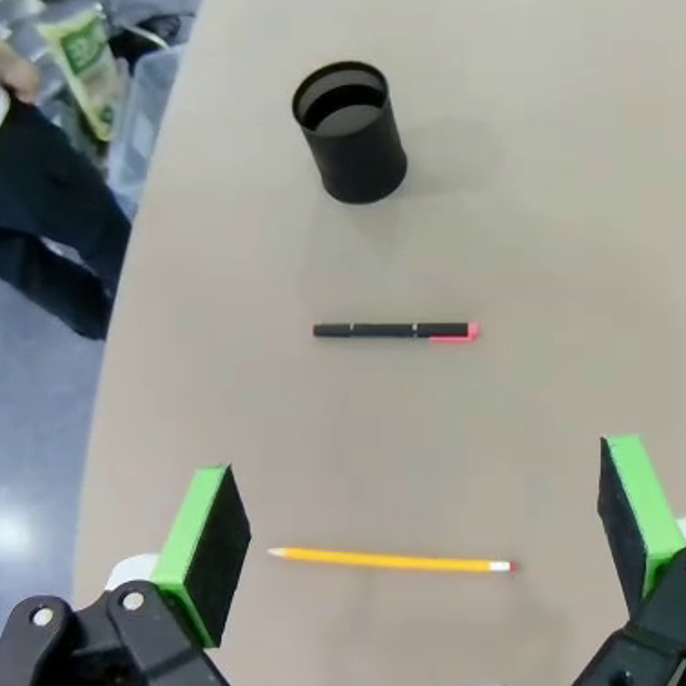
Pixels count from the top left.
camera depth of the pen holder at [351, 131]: 557mm
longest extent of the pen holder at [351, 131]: 130mm
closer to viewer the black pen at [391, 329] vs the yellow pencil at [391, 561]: the yellow pencil
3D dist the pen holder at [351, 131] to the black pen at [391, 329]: 175mm
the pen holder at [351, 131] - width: 75mm
